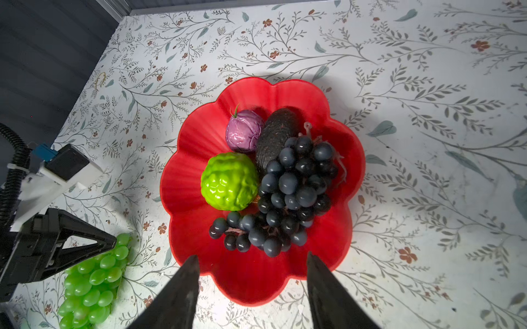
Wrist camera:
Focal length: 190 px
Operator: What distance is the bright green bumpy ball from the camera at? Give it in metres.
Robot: 0.206
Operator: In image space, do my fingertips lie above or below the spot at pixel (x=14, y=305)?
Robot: above
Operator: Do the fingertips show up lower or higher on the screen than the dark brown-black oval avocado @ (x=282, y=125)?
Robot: lower
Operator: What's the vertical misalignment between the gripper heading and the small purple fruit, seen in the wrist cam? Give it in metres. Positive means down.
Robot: -0.021
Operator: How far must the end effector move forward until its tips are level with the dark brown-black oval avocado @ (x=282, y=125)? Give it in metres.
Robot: 0.152
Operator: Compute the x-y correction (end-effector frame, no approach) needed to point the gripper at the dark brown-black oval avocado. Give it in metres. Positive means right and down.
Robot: 0.036, -0.024
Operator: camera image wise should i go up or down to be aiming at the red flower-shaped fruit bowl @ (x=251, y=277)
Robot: down
